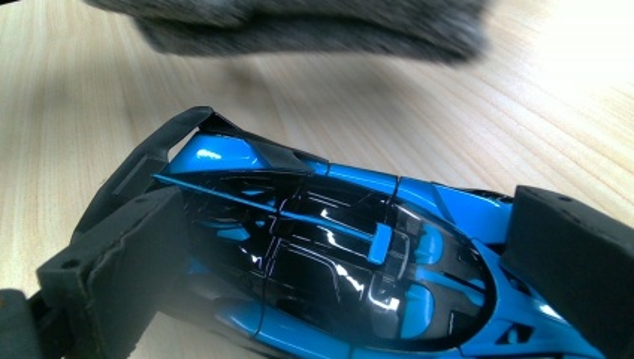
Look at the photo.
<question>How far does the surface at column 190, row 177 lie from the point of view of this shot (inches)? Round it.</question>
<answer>That's 4 inches.</answer>
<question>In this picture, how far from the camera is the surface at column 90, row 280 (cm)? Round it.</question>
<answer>Close to 5 centimeters.</answer>
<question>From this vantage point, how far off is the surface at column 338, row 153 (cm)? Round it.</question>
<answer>Its depth is about 15 centimeters.</answer>
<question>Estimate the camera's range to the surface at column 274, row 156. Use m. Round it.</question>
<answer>0.11 meters.</answer>
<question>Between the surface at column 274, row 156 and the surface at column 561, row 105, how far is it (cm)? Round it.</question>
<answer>About 14 centimeters, straight-line.</answer>
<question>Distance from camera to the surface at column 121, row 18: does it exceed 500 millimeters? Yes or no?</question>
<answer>no</answer>
